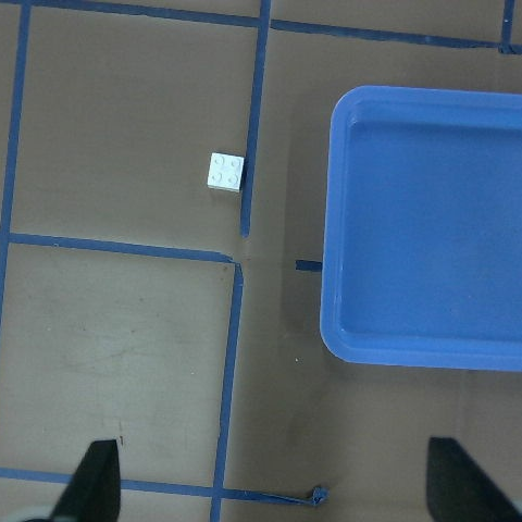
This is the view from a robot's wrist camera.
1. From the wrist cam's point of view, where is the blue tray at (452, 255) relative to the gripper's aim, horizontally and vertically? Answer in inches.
Right 8.1 inches, up 1.0 inches.
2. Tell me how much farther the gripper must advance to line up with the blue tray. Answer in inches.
14.1 inches.
